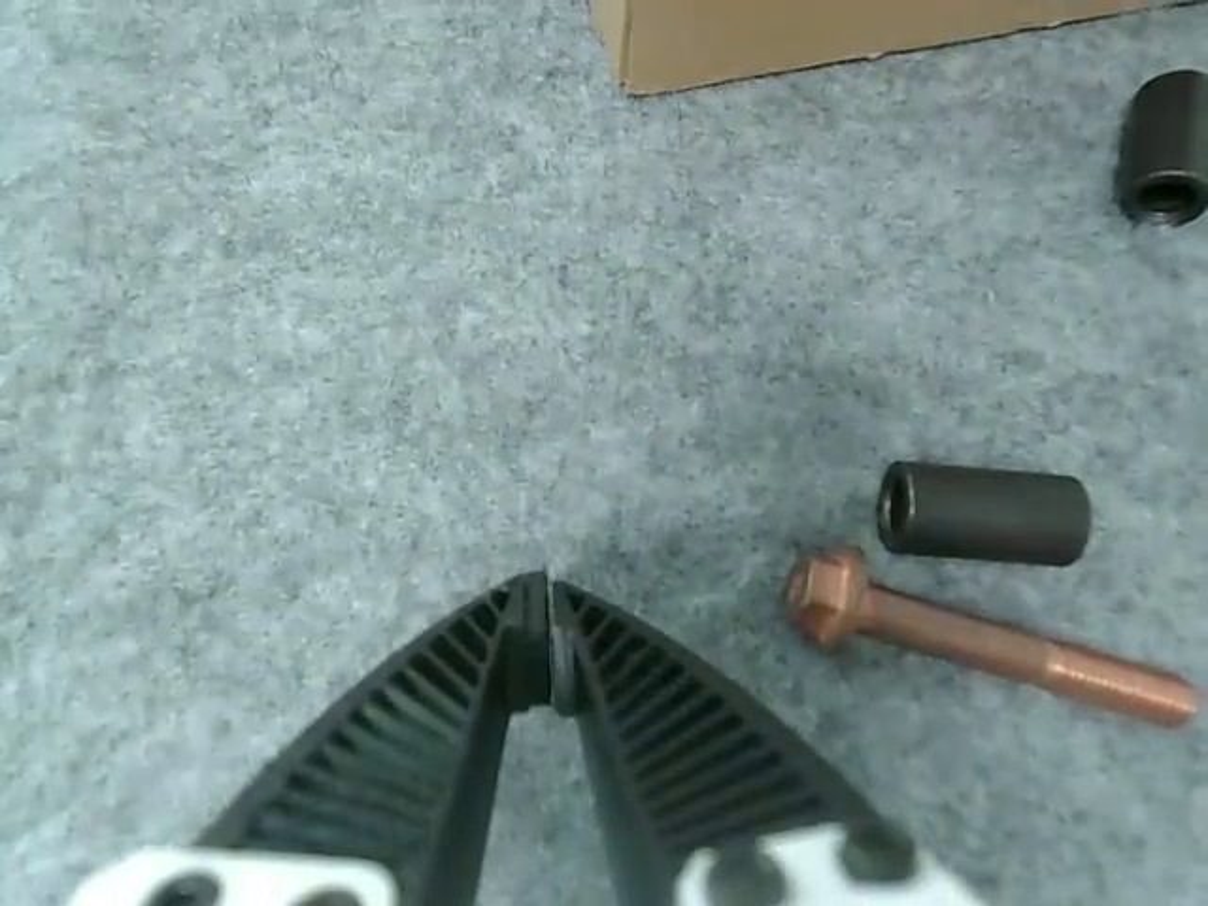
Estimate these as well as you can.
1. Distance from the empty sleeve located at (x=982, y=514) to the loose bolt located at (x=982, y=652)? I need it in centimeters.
Roughly 2.5 cm.
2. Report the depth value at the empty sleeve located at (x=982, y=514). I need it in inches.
Close to 6.2 in.
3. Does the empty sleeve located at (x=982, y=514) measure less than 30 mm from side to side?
Yes.
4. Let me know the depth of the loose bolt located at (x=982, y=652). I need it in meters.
Close to 0.155 m.
